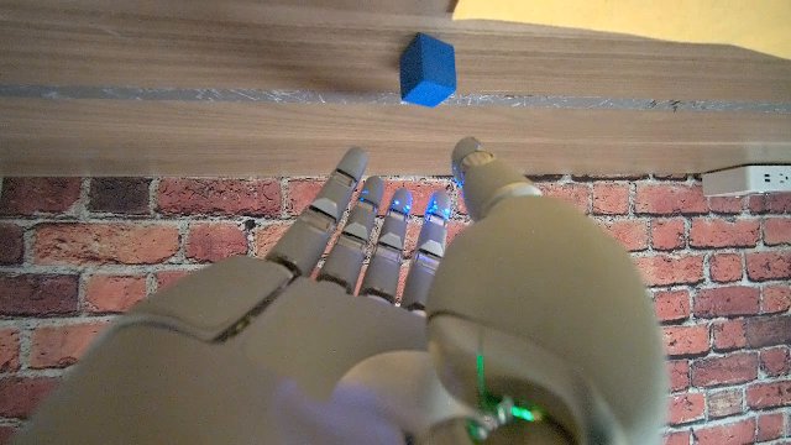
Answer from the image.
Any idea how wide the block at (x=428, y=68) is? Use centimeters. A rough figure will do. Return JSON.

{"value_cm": 3}

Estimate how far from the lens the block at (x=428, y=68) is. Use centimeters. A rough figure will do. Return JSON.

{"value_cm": 16}

